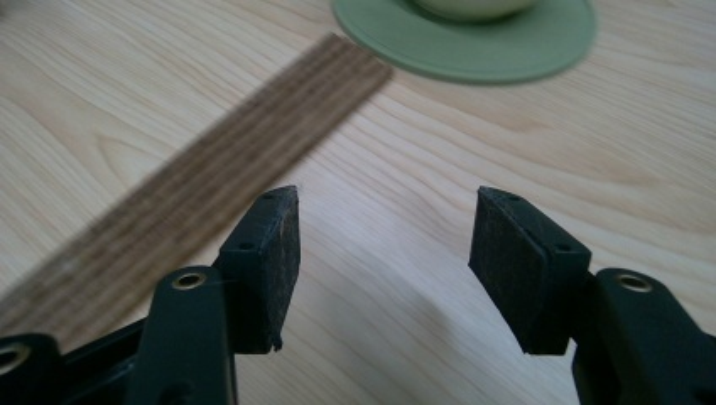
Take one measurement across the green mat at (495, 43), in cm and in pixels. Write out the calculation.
Physical span ≈ 13.0 cm
Opposite edges: (358, 43), (591, 43)
Span in the image = 591 - 358 = 233 px
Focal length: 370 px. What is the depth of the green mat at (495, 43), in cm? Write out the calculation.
Depth = focal length * physical span / span in the image = 370 * 13.0 / 233 = 20.6 cm
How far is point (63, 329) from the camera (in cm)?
11.3
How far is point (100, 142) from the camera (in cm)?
15.7
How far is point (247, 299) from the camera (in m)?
0.072
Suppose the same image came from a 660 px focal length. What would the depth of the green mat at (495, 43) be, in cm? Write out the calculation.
Depth = focal length * physical span / span in the image = 660 * 13.0 / 233 = 36.8 cm
